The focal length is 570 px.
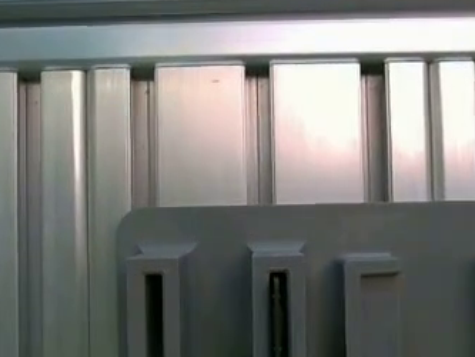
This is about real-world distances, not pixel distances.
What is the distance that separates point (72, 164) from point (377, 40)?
113 millimetres

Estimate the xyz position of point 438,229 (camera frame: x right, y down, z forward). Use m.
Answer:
(0.066, 0.017, 0.185)

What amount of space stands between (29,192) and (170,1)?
8.2 centimetres

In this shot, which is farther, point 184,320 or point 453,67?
point 453,67

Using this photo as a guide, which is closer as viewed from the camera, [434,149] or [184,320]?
[184,320]

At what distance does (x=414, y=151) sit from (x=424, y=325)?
0.190ft

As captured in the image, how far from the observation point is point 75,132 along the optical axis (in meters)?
0.194

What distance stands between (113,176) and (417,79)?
109 mm

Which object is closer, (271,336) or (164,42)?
(271,336)

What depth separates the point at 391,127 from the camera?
0.194 m

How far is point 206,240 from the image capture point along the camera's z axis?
0.611 ft

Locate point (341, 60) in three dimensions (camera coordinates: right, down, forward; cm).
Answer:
(3.6, -4.0, 19.5)

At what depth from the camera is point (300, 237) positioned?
18.5cm

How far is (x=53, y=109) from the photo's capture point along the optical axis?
0.195m

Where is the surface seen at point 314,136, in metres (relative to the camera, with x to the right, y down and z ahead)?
(0.026, -0.014, 0.193)

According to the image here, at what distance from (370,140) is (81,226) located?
0.103m

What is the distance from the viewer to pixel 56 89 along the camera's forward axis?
19.5 centimetres

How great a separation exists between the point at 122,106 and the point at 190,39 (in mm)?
33

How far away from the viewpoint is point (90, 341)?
0.191 meters

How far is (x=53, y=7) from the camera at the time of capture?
197 millimetres

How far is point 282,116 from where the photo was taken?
19.4cm
